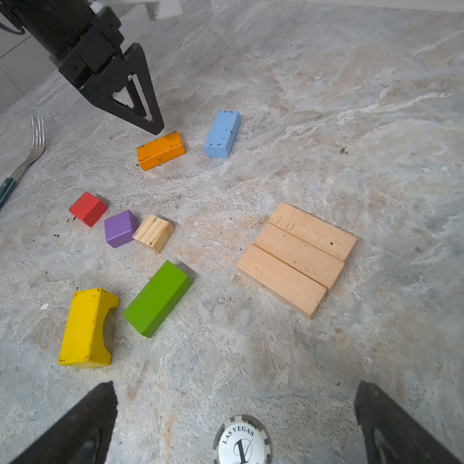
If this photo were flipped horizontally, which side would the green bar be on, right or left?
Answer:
right
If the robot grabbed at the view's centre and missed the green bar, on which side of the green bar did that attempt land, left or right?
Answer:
right
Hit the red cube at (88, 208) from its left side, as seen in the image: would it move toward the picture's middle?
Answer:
yes
